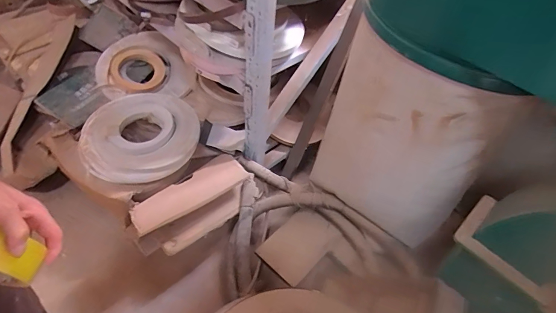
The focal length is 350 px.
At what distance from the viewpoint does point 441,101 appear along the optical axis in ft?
2.205

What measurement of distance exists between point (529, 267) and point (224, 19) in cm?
90.7

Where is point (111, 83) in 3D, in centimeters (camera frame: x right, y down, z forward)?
(-59.2, -25.9, 123.9)

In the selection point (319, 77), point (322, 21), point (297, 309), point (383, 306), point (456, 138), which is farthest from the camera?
point (319, 77)

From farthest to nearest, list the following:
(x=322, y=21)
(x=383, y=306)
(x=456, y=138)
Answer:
(x=322, y=21) → (x=383, y=306) → (x=456, y=138)

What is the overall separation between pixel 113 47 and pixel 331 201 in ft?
3.235

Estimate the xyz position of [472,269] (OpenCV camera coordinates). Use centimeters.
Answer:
(47.7, 27.7, 85.3)

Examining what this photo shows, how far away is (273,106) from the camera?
1.117m

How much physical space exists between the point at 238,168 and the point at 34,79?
924 mm

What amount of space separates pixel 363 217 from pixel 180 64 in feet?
2.911

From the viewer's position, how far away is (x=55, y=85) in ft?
4.313

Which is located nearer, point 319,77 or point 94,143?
point 94,143

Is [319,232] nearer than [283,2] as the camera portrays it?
No

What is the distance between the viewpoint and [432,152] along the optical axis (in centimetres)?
78.5

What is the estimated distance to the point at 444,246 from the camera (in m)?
1.259

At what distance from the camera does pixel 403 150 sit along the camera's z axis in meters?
0.819

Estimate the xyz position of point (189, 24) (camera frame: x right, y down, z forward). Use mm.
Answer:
(-261, -389, 1028)

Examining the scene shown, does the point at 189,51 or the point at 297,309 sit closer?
the point at 297,309

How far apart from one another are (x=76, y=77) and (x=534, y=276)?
4.894 ft

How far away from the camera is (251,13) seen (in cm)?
86.8

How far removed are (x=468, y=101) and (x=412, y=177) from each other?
0.262 meters

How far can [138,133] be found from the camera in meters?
1.139

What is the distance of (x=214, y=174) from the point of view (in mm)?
1124
